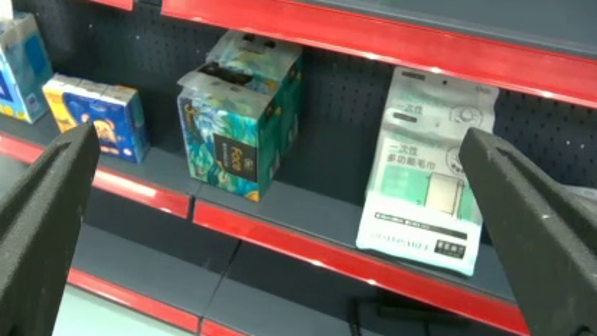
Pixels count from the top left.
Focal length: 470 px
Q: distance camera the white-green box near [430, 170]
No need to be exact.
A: 728 millimetres
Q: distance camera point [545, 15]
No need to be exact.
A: 471 millimetres
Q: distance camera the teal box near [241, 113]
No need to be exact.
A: 640 millimetres
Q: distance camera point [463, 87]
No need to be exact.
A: 751 millimetres
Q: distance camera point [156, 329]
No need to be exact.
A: 1017 millimetres
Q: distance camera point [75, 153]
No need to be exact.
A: 110 millimetres
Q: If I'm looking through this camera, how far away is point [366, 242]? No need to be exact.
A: 704 millimetres
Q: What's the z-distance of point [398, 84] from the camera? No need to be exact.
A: 758 millimetres
